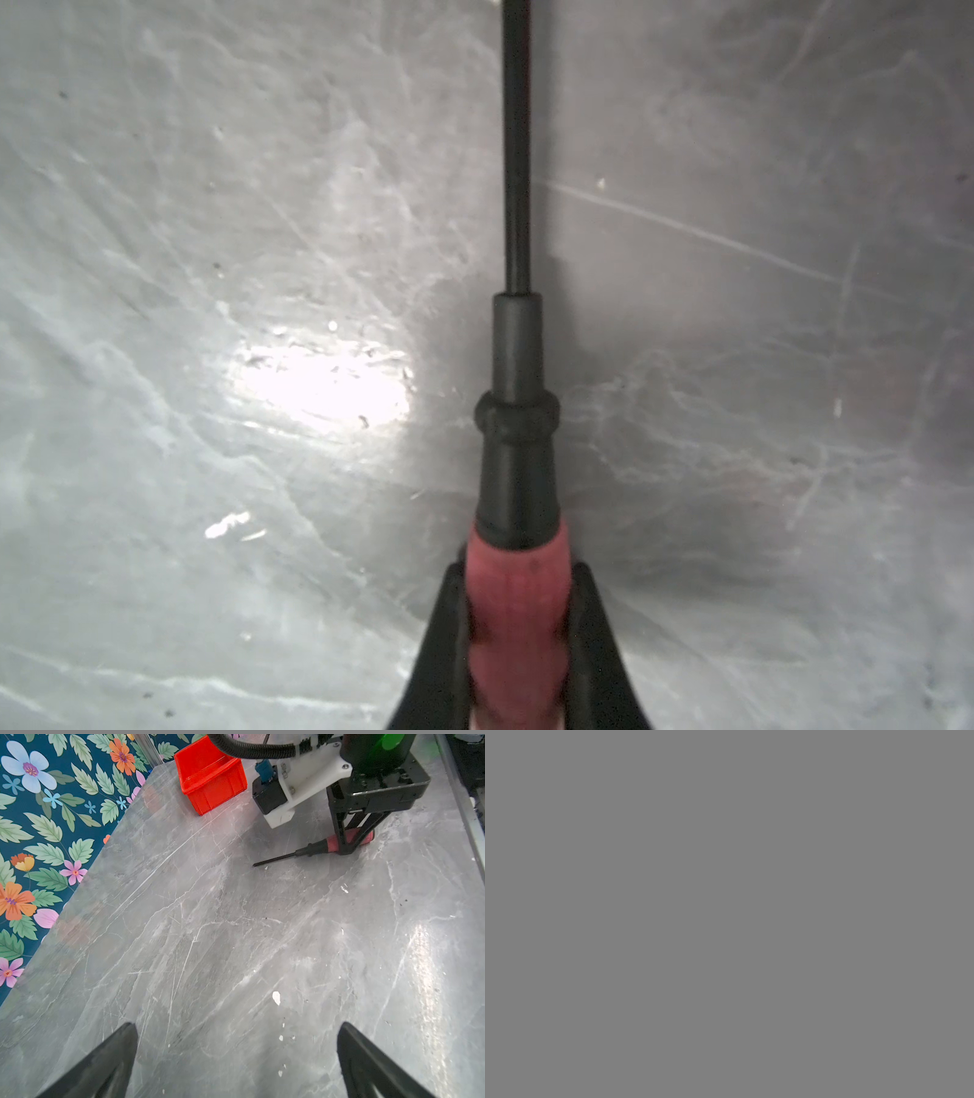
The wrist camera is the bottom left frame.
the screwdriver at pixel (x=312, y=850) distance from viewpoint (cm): 28.3
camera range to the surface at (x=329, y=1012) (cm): 19.8
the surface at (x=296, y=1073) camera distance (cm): 18.5
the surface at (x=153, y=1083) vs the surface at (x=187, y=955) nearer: surface at (x=153, y=1083)
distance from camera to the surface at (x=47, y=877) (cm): 47.3
